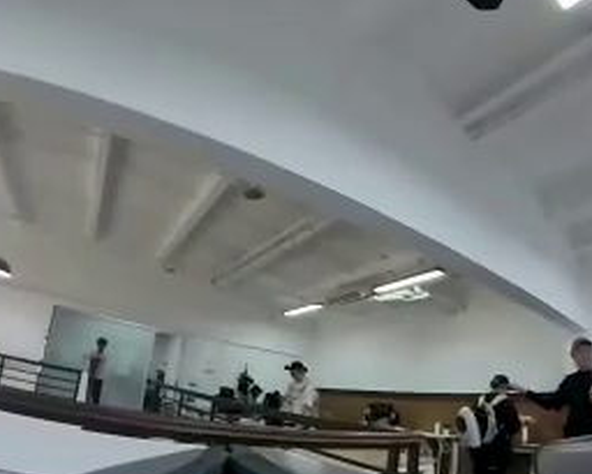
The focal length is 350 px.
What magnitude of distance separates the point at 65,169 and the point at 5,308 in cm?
226.2

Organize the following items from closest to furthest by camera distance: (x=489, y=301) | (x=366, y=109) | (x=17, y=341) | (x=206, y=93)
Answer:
(x=206, y=93) → (x=366, y=109) → (x=17, y=341) → (x=489, y=301)

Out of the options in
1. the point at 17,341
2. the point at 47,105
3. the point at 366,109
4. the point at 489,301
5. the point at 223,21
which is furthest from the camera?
the point at 489,301

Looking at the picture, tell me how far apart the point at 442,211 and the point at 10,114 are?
4151 mm

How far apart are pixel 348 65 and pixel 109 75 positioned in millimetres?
1574

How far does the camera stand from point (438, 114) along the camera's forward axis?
2.82m

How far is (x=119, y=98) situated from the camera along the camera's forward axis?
1.28 metres

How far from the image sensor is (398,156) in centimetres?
228.1

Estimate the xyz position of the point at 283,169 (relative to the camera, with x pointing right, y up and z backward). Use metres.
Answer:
(-0.055, 0.314, -1.642)

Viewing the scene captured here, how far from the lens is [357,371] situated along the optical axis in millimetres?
5244

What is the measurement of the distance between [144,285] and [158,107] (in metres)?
4.28

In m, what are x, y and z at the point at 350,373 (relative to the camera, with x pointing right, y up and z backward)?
(0.896, -2.101, -5.234)

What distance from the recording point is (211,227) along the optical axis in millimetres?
4734

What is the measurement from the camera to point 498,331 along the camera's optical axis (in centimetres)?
470.0

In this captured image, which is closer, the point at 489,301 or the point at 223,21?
the point at 223,21

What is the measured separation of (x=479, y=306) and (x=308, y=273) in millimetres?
2633

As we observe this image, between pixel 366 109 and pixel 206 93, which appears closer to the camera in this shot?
pixel 206 93

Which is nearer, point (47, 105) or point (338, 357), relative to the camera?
point (47, 105)

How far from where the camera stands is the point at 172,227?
499.5cm

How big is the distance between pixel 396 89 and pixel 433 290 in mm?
3290

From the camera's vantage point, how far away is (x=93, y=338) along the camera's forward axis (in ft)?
14.90

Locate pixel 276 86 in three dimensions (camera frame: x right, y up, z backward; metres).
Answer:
(-0.088, 0.810, -1.844)

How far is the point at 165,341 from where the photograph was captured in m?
4.93
